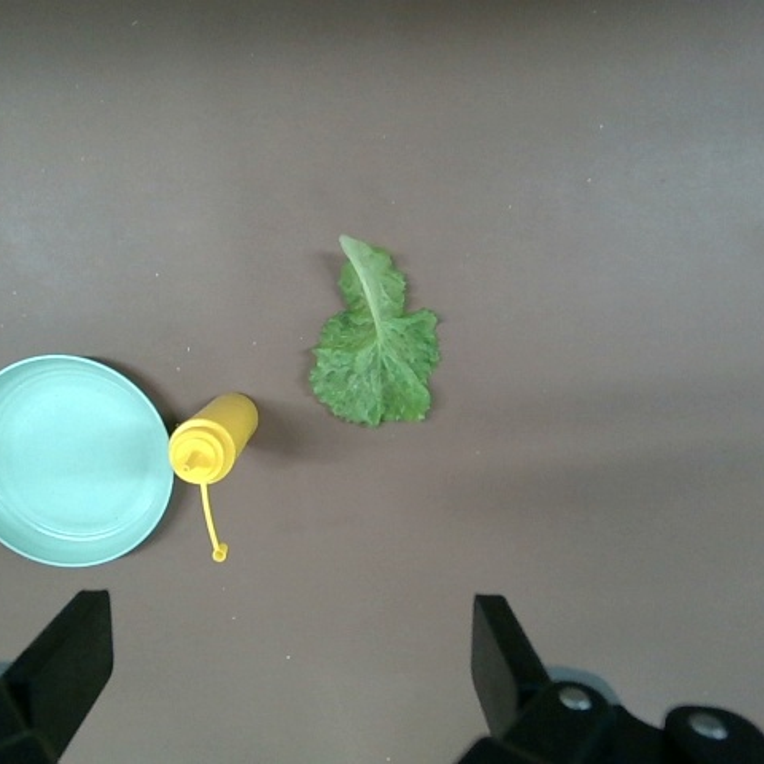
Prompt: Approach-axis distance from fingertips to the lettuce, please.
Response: The approach-axis offset between the TCP and the lettuce is 15.3 inches.

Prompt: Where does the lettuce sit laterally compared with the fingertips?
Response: The left-right offset of the lettuce with respect to the end effector is 1.8 inches to the right.

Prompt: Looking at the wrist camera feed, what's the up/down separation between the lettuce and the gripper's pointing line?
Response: Seen from the wrist camera, the lettuce sits off the gripper axis vertically, at 2.0 inches up.

